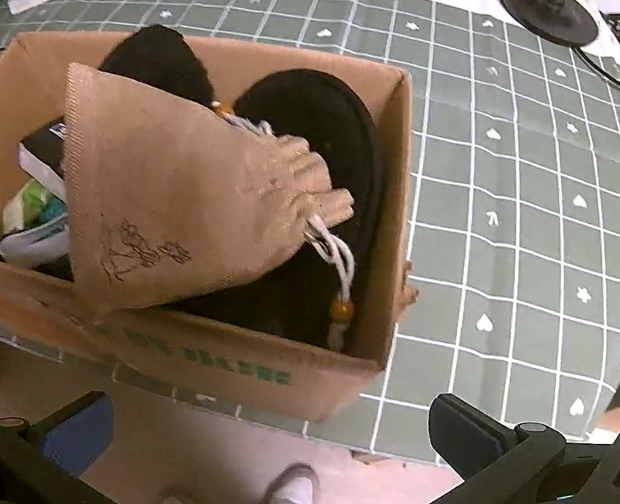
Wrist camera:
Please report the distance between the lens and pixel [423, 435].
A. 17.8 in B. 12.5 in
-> B.
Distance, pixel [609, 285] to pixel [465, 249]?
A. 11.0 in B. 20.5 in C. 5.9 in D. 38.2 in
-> C.
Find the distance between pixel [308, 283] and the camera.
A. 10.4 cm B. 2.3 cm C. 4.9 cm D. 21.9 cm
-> D.
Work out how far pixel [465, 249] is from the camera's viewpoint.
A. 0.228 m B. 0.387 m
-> B.
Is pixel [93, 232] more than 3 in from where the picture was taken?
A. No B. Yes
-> B.
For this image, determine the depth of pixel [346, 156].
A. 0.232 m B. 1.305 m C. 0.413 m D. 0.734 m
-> A.
